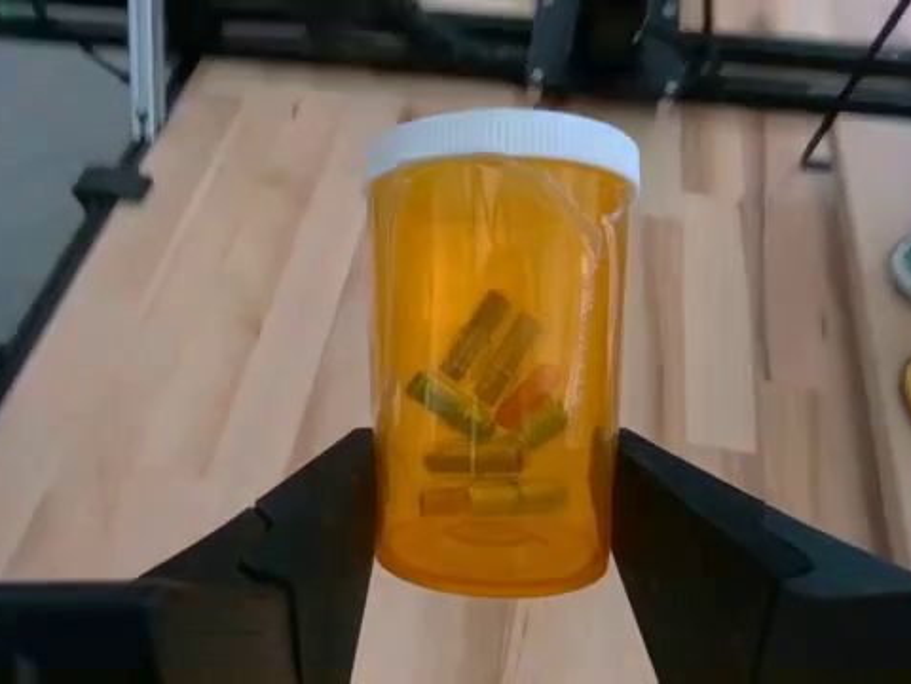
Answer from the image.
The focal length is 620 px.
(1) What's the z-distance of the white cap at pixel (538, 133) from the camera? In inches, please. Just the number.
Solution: 3.3
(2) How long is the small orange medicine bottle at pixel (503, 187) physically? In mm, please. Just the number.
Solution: 67
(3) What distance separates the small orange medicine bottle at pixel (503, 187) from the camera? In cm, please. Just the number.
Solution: 8.5
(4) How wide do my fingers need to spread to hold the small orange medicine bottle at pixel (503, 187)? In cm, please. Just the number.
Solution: 3.8
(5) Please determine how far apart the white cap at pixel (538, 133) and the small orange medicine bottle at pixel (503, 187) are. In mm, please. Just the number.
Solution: 9
